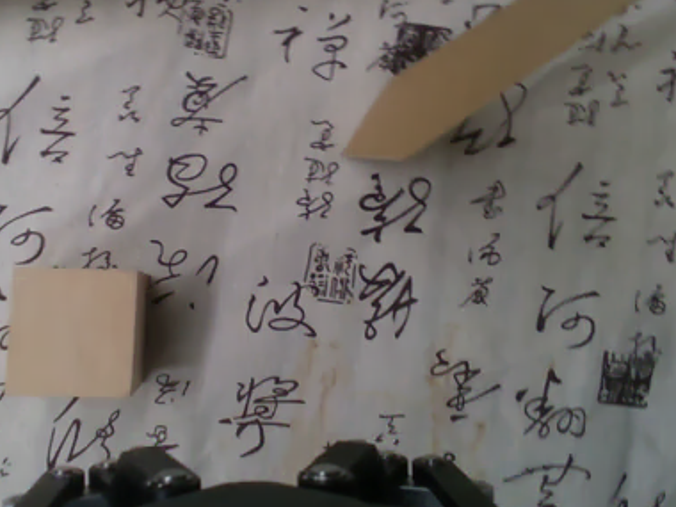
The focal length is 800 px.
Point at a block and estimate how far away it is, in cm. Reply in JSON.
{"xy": [73, 356], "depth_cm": 38.3}
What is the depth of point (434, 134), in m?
0.374
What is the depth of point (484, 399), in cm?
44.2
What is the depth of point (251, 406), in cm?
43.4
